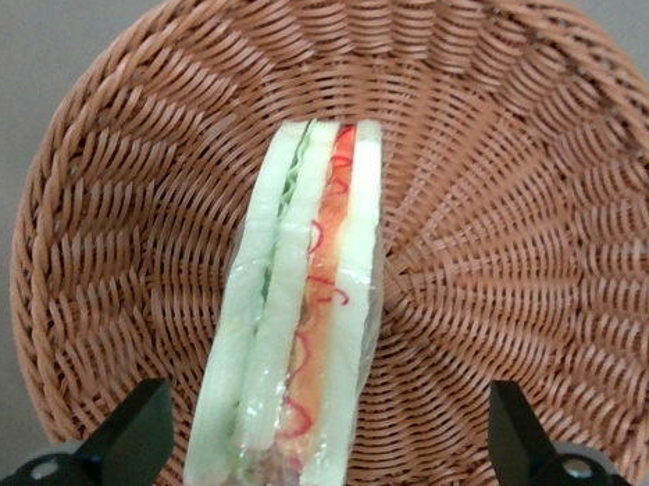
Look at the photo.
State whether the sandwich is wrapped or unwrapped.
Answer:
The sandwich is wrapped in clear plastic.
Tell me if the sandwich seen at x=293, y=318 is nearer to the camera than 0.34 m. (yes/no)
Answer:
yes
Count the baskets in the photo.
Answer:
There is one basket.
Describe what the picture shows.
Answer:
A layered sandwich in clear wrapping lies in a round brown wicker basket on a grey surface, with two dark gripper fingers at the lower edge of the view.
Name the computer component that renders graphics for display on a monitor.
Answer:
The graphics processing unit (GPU).
